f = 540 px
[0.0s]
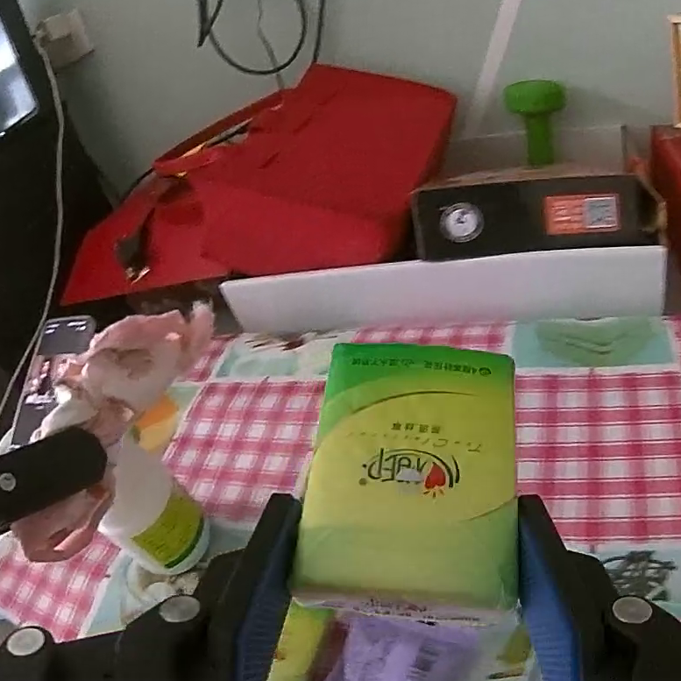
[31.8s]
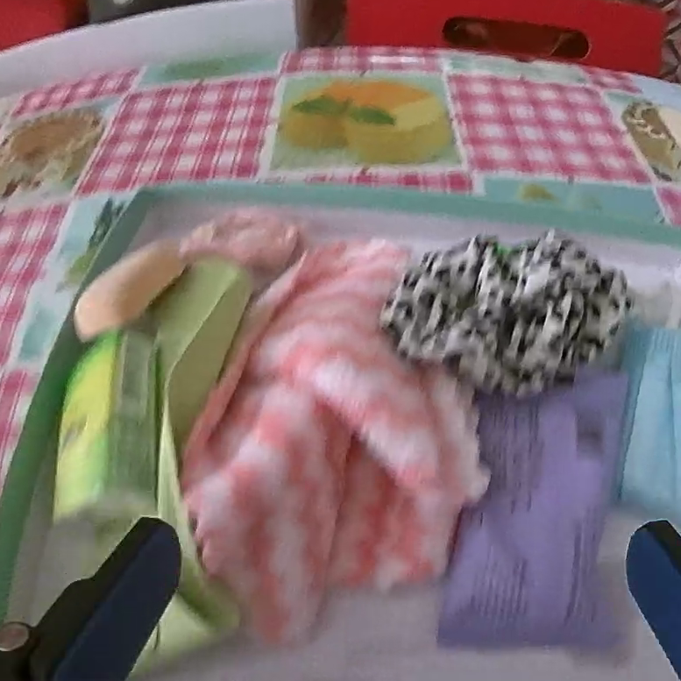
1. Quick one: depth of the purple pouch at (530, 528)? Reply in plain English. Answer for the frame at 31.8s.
Somewhere near 17.0 cm.
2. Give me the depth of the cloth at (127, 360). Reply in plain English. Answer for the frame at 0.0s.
I'd say 16.0 cm.
